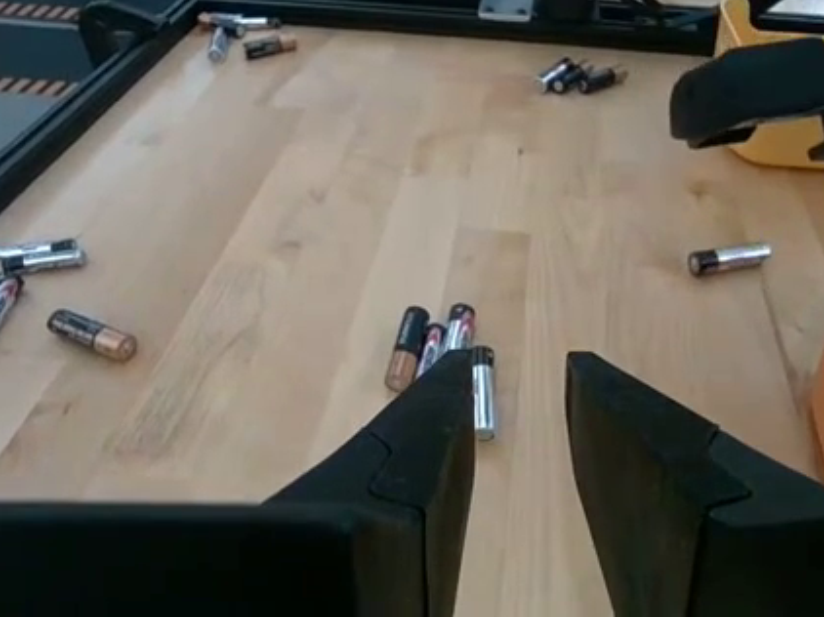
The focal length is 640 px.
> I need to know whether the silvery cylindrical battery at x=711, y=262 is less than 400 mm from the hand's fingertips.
Yes
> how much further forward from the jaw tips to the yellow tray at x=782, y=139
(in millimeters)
362 mm
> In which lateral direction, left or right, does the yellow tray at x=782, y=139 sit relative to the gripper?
Right
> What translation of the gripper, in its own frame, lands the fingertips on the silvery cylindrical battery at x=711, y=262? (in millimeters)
Right by 136 mm, down by 69 mm, forward by 264 mm
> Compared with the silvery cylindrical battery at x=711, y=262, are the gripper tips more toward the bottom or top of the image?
Bottom
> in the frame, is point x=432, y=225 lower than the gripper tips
No
